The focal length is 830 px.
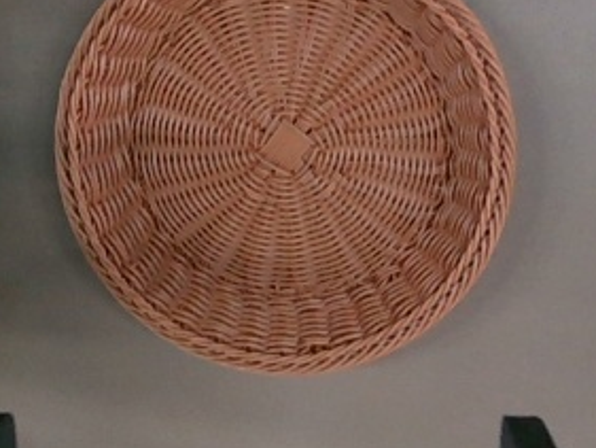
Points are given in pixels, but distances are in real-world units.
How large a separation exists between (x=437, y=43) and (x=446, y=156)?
3.01 inches

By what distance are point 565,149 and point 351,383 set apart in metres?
0.230

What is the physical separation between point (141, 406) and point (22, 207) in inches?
6.87

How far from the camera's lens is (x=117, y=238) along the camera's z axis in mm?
561

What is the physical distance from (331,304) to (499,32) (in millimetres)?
218

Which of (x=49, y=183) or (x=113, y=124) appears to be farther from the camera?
(x=49, y=183)

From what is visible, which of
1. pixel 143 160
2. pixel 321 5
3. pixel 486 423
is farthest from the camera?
pixel 486 423

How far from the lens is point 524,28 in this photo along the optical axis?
0.539 metres

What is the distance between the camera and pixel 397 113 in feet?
1.787

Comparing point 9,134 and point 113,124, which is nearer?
point 113,124

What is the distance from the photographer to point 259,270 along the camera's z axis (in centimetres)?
58.3

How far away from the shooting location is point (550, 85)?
0.547 m

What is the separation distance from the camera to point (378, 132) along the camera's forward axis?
1.806 ft

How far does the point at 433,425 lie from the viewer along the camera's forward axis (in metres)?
0.621

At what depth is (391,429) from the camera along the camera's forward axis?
2.050ft

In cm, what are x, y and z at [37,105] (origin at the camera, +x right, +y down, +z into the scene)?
(-18.5, -8.5, 58.5)

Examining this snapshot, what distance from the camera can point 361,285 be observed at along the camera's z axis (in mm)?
574

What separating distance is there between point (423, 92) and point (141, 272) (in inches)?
8.86

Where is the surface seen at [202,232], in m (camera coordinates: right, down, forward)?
(-0.066, 0.005, 0.580)

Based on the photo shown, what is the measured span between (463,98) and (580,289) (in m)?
0.170

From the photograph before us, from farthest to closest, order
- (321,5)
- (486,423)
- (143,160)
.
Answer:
(486,423) → (143,160) → (321,5)

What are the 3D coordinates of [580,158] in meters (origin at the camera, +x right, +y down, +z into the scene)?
(0.194, -0.046, 0.558)
